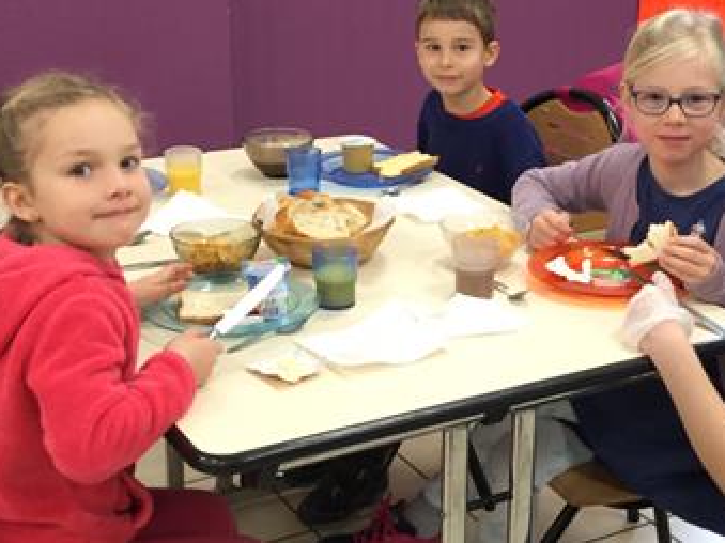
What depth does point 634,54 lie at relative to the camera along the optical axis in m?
1.96

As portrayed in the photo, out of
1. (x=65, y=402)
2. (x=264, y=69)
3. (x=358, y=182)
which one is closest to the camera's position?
(x=65, y=402)

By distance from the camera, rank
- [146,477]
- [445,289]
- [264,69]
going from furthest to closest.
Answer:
1. [264,69]
2. [146,477]
3. [445,289]

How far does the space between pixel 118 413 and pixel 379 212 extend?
0.76 meters

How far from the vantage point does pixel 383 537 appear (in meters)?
2.38

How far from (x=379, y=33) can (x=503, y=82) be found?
46 cm

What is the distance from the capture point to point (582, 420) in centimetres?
194

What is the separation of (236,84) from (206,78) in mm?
236

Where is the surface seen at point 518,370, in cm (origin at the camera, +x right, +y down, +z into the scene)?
(19, 12, 157)

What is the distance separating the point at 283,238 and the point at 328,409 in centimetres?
51

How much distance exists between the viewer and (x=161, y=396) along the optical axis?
4.66 ft

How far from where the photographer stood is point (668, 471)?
1831 mm

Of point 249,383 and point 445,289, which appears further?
point 445,289

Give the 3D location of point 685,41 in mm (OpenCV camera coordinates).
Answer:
(479, -341, 1902)

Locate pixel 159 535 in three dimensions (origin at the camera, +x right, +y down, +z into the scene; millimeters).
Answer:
(-262, 342, 1716)

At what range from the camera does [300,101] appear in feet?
12.0

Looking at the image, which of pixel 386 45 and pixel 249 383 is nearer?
pixel 249 383

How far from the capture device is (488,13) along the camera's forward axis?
251cm

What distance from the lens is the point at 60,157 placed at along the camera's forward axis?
1.53 m

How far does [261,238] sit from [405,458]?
38.5 inches

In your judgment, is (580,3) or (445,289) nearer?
(445,289)

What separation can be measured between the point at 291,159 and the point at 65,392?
39.2 inches

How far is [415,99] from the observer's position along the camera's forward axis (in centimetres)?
379
